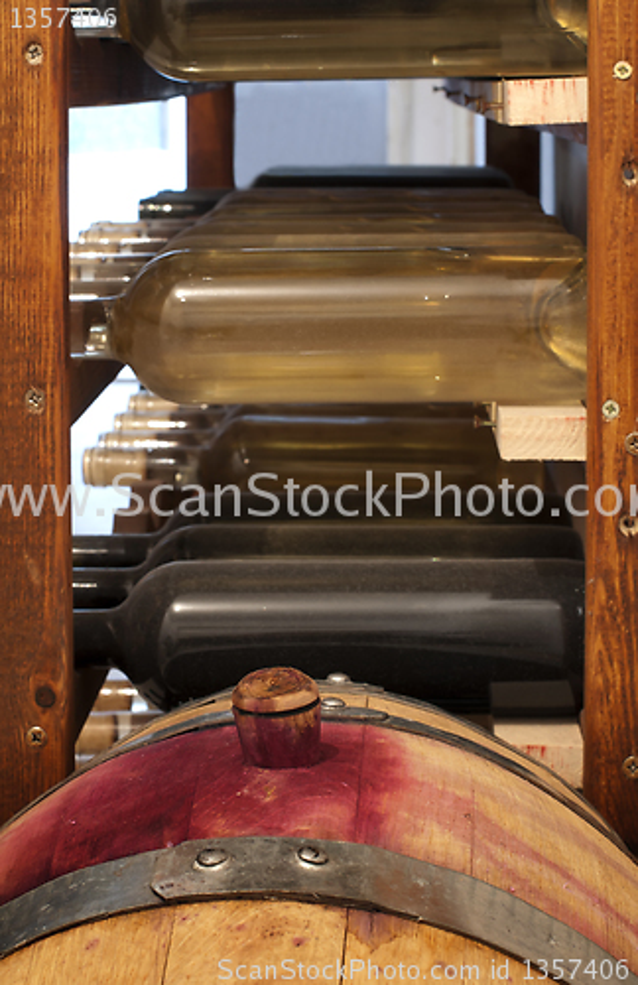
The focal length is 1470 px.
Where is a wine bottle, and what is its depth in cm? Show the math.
Location: (341, 625)
Edges: (77, 629), (581, 617)
Span in the image = √((581 − 77)² + (629 − 617)²) = 504 px
Real span ≈ 25.0 cm
Depth = focal length × real span / span in the image = 1470 × 25.0 / 504 = 72.9 cm
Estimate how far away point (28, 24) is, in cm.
65.2
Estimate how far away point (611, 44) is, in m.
0.64
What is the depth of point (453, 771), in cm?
56.9
